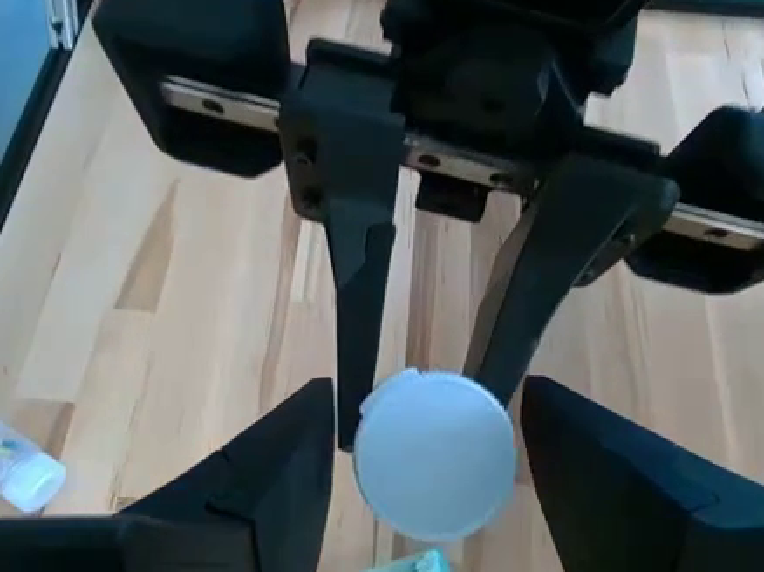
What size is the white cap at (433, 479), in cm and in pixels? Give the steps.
Actual size ≈ 2.7 cm
Opposite edges: (430, 539), (440, 372)
Size in pixels = √((440 - 430)² + (539 - 372)²) = 167 px
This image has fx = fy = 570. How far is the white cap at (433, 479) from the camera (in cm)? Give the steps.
Distance = focal length · actual size / size in pixels = 570 · 2.7 / 167 = 9.2 cm
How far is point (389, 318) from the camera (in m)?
0.410
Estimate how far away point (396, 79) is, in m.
0.136
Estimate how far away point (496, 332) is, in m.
0.134
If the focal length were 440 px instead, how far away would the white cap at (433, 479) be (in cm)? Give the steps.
Distance = focal length · actual size / size in pixels = 440 · 2.7 / 167 = 7.1 cm
